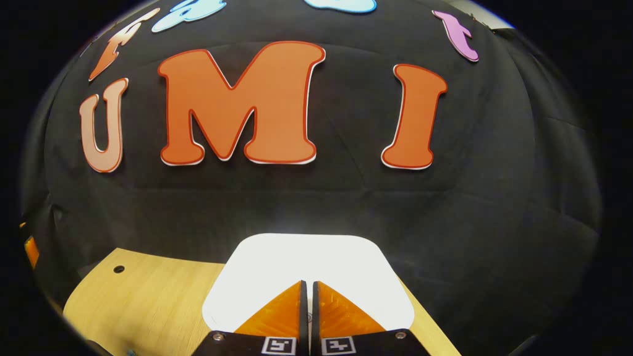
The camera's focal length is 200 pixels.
**From the camera, how far is the point at (419, 88)?
A: 14.9 inches
B: 8.8 inches**
A

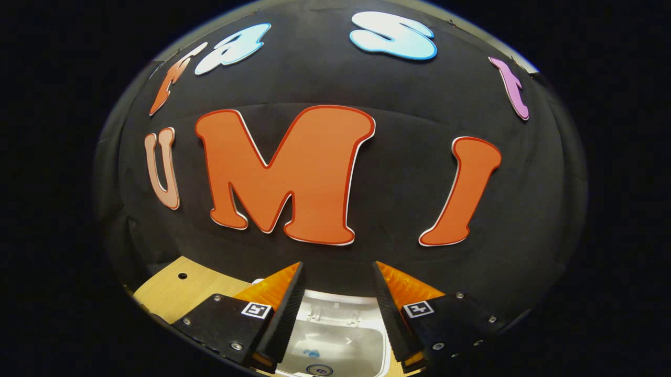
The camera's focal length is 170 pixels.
**From the camera, how far is the point at (407, 195)?
A: 11.1 inches
B: 3.3 inches
C: 1.8 inches
D: 6.0 inches**
A

